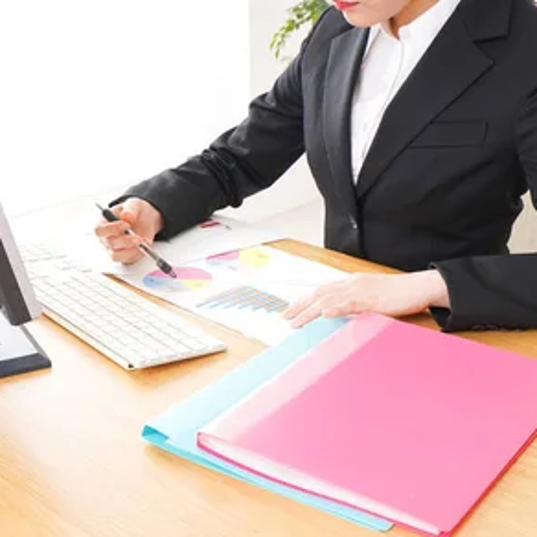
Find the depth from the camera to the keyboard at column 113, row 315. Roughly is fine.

129 cm.

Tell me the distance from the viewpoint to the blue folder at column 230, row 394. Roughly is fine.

115 cm.

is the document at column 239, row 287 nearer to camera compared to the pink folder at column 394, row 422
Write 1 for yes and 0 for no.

0

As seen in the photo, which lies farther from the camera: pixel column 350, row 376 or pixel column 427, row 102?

Pixel column 427, row 102.

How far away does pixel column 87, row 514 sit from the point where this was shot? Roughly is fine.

104 cm.

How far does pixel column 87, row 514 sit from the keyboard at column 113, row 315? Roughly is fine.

30 cm.

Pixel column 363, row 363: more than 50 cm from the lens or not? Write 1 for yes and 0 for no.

1

